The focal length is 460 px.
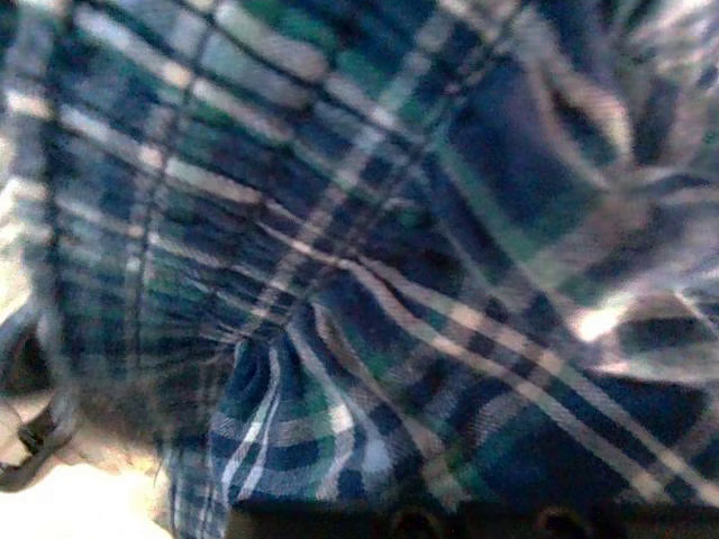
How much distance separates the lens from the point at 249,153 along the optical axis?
0.286ft

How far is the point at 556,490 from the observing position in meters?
0.071

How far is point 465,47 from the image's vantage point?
0.260 feet

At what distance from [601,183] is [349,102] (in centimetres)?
4.6

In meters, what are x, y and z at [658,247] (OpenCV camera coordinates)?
(0.051, -0.003, 0.079)

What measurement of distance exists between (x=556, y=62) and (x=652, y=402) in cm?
5.8

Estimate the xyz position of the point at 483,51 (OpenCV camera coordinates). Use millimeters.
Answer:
(21, -37, 79)

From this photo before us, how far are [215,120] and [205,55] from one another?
0.036 ft

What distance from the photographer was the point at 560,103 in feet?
0.260

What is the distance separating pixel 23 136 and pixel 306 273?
0.207 feet

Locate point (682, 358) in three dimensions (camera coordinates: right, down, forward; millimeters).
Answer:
(51, 15, 74)

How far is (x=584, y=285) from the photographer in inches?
3.11

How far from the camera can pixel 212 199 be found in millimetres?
90

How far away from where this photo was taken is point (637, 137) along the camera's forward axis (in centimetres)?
8.0

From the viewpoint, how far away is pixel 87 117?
89 mm

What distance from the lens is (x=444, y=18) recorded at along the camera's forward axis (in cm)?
7.7

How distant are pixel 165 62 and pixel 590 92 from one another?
75 millimetres

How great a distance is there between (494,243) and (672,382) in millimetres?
35
